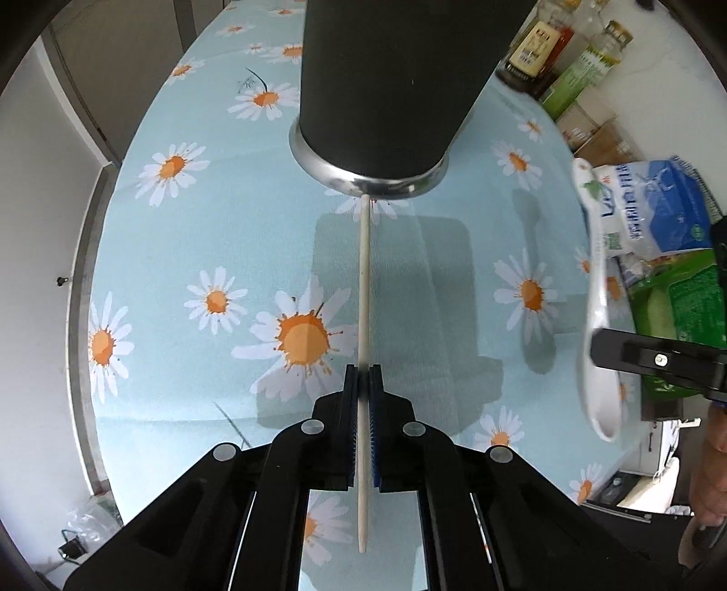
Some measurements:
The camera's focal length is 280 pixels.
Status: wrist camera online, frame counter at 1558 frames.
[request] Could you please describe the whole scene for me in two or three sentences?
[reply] A table with a light blue, flower-patterned covering is seen from above, with a dark cylindrical container with a silver rim near the top. Two black grippers reach in, one from the bottom and one from the right, where part of a hand is also visible. Bottles and colourful packages sit along the right side, near a white spoon.
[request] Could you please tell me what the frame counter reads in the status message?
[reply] 1558 frames
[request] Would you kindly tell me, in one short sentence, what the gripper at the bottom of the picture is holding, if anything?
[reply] It is holding a thin, pale stick that looks like a chopstick.
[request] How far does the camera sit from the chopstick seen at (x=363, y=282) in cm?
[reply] Approximately 15.2 centimetres.
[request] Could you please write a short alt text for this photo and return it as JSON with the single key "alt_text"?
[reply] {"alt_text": "View from above of a black gripper over a light blue floral tabletop, with a dark cylindrical container, a white spoon and some bottles nearby."}
